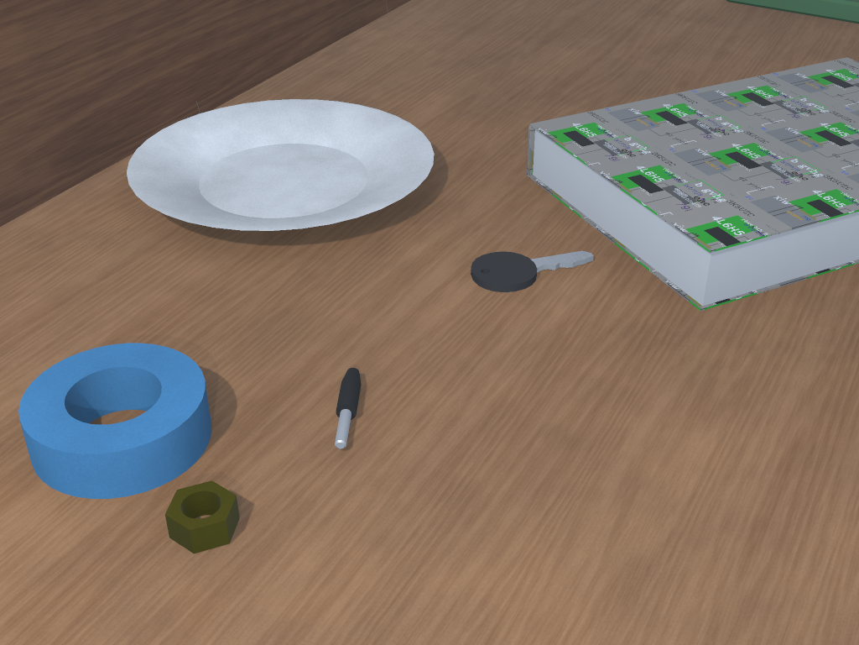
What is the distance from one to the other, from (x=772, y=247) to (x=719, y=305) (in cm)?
3.2

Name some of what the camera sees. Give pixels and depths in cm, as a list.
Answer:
- plate (280, 165): 54.9 cm
- nut (200, 506): 34.2 cm

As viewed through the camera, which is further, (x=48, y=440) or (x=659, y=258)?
(x=659, y=258)

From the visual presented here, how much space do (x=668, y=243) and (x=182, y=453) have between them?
0.719 ft

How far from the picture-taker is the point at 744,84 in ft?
1.88

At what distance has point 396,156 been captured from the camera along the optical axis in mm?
540

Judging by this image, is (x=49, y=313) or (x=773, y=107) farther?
(x=773, y=107)

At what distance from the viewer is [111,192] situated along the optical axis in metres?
0.53

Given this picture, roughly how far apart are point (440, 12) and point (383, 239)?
32.7 cm

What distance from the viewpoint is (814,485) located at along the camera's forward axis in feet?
1.16

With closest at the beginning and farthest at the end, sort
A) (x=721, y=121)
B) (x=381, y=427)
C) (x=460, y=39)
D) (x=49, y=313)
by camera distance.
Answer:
1. (x=381, y=427)
2. (x=49, y=313)
3. (x=721, y=121)
4. (x=460, y=39)

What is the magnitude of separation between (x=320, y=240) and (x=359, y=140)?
0.300 ft

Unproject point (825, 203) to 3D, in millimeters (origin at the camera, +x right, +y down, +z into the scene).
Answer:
(167, -50, 458)

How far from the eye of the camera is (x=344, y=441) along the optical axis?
1.202ft

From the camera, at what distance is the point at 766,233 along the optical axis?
0.44 m

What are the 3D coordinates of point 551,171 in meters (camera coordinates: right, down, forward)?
(0.059, -0.073, 0.527)

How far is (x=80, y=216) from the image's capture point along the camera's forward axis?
0.51m

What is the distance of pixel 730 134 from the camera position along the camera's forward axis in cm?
51.8
